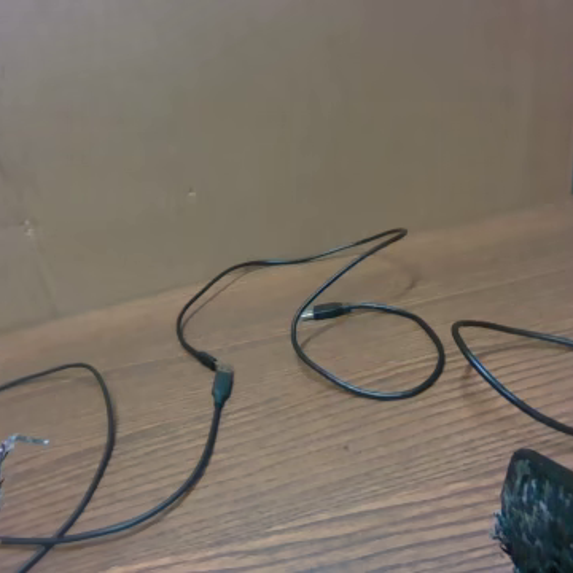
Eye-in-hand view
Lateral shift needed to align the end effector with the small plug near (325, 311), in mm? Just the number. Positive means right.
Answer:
66
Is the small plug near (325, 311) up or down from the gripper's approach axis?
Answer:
down
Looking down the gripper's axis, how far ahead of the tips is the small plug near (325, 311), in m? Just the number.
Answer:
0.378
